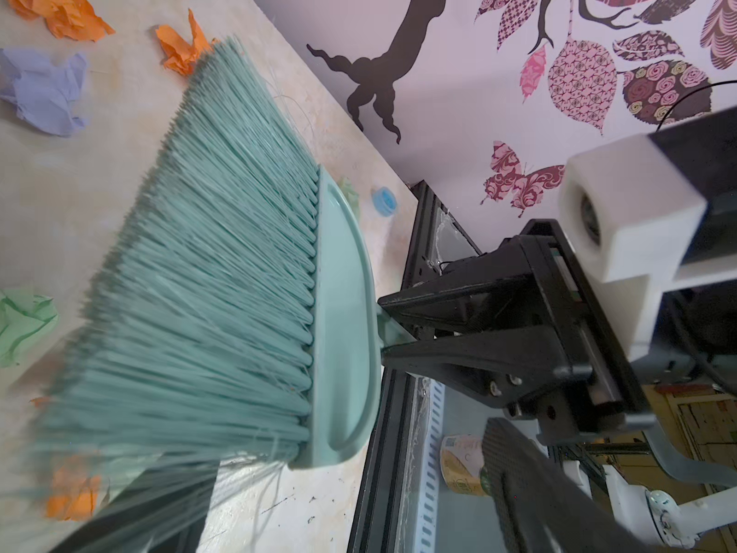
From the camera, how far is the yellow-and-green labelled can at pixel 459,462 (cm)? Roughly 41.0cm.
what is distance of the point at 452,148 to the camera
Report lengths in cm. Roughly 65.7cm.
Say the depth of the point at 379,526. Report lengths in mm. Roughly 342mm.
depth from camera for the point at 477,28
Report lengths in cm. Roughly 51.1cm.
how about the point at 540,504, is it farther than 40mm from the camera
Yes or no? Yes.
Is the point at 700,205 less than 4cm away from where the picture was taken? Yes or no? No.
